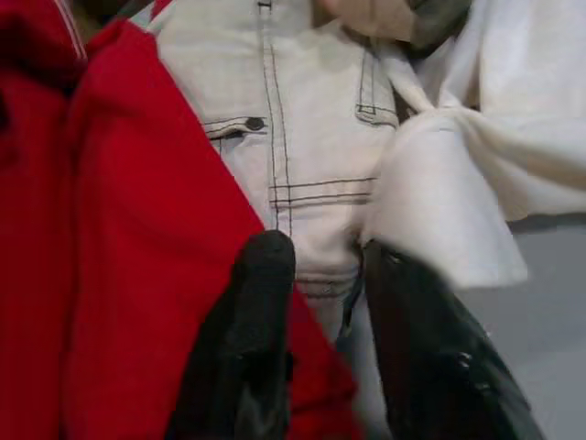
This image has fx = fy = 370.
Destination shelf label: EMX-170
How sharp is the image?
The image is somewhat soft and blurry, especially around the nearest parts.
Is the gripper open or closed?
The gripper is open, with a gap between its two fingers.
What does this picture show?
Two black gripper fingers reach toward a pile of clothes, with red fabric on the left, a white garment with dark stitching in the middle and plain white cloth on the right, on a grey surface.
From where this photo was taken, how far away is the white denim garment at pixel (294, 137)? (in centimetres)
14.0 cm or so.
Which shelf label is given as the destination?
The destination shelf label is EMX-170.
